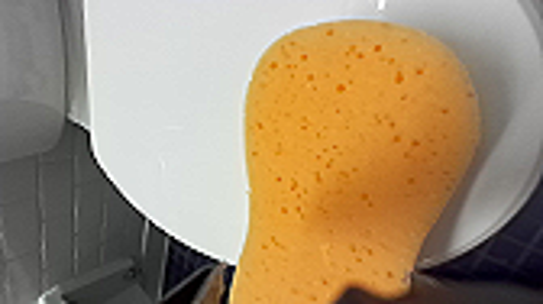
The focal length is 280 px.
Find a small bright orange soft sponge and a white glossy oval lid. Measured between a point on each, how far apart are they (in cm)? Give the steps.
Small bright orange soft sponge: pixel (363, 111), depth ~ 13.1 cm
White glossy oval lid: pixel (176, 50), depth ~ 28.1 cm
Difference in the image plane ~ 15.8 cm
Depth difference = 28.1 - 13.1 = 15.0 cm
Total distance = sqrt(difference in the image plane**2 + depth difference**2) = sqrt(15.8**2 + 15.0**2) = 21.8 cm
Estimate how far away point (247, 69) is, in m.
0.241
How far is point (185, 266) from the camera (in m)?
1.065
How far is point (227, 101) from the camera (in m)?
0.259
